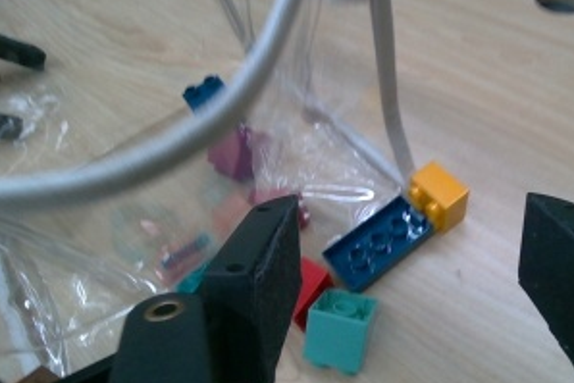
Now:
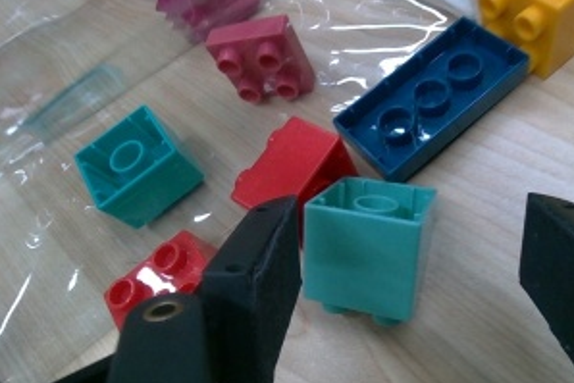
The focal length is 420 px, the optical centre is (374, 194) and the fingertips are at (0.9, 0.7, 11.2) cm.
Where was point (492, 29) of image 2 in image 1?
[414, 206]
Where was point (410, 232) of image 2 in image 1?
[362, 328]
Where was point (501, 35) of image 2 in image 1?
[419, 209]
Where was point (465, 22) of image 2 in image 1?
[400, 198]
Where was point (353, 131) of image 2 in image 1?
[333, 260]
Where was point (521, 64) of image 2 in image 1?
[428, 229]
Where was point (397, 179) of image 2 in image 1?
[357, 291]
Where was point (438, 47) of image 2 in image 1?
[385, 211]
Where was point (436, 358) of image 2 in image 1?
out of view
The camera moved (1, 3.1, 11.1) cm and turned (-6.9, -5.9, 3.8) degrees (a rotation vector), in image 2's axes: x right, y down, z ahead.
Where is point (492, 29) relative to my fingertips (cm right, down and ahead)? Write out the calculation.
Match in image 1: (414, 206)
Lens distortion: small
Without the rotation = (414, 206) rotated by (6.9, 5.9, -3.8) degrees = (458, 151)
Parallax in y = 151 - 29 = 122 px
Pixels from centre = 151 - 194 = -43 px
Depth = (focal length * move down - pixels from centre * move ahead) / parallax = (420 * 3.1 - (-43) * 11.1) / 122 = (1302 - (-477.3)) / 122 = 1779.3 / 122 = 14.6 cm
Right of the camera = (x - centre x) * depth / focal length = (492 - 374) * 14.6 / 420 = 4.1 cm
Down from the camera = (y - centre y) * depth / focal length = (29 - 194) * 14.6 / 420 = -5.7 cm
From the fingertips = (right, down, depth) - fingertips = (4.1, -5.7, 14.6) - (0.9, 0.7, 11.2) = (3.2, -6.4, 3.4) cm
Would the fingertips close on that exact spot? no
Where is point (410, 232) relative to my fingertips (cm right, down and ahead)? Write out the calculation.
Match in image 1: (362, 328)
Lens distortion: small
Without the rotation = (362, 328) rotated by (6.9, 5.9, -3.8) degrees = (412, 273)
Parallax in y = 273 - 232 = 41 px
Pixels from centre = 273 - 194 = 79 px
Depth = (focal length * move down - pixels from centre * move ahead) / parallax = (420 * 3.1 - 79 * 11.1) / 41 = (1302 - 876.9) / 41 = 425.1 / 41 = 10.4 cm
Right of the camera = (x - centre x) * depth / focal length = (410 - 374) * 10.4 / 420 = 0.9 cm
Down from the camera = (y - centre y) * depth / focal length = (232 - 194) * 10.4 / 420 = 0.9 cm
From the fingertips = (right, down, depth) - fingertips = (0.9, 0.9, 10.4) - (0.9, 0.7, 11.2) = (0.0, 0.2, -0.8) cm
Would the fingertips close on that exact spot? yes
